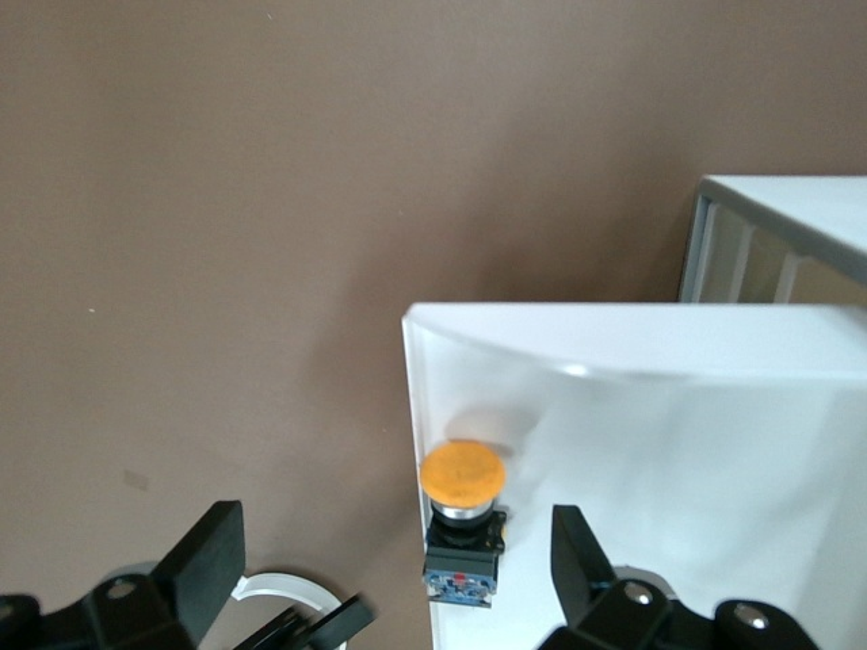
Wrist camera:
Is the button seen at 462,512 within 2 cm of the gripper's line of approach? nope
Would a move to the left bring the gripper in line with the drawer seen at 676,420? nope
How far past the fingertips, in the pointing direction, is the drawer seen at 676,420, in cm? 5.5 cm
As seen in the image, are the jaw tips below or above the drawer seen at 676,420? below
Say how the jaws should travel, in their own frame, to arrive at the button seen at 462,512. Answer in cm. right 2.3 cm, down 3.4 cm, forward 7.3 cm
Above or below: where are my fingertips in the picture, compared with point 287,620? above
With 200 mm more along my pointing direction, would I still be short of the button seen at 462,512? nope
